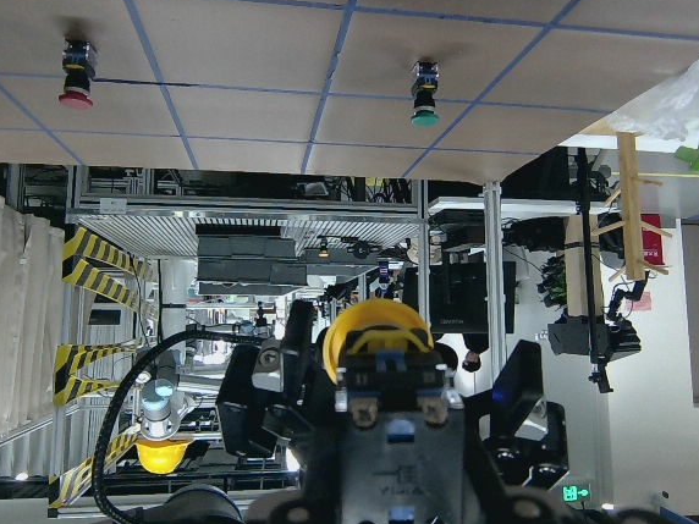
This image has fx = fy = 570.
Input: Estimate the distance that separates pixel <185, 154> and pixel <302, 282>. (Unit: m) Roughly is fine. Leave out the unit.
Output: 1.04
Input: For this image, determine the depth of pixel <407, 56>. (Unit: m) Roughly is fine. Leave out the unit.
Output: 0.75
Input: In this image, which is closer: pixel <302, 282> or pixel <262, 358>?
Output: pixel <262, 358>
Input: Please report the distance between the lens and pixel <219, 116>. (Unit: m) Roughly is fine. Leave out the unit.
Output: 0.96
